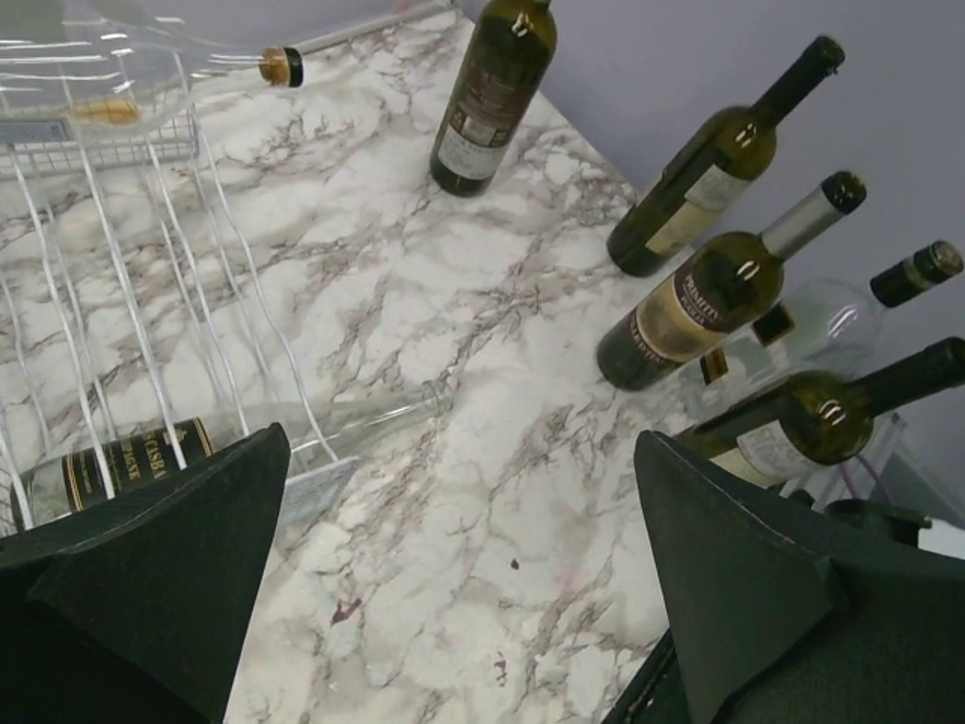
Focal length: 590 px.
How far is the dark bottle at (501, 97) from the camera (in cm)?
55.1
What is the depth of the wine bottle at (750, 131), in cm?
55.2
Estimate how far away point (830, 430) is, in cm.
42.3
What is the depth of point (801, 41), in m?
0.592
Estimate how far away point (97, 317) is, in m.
0.476
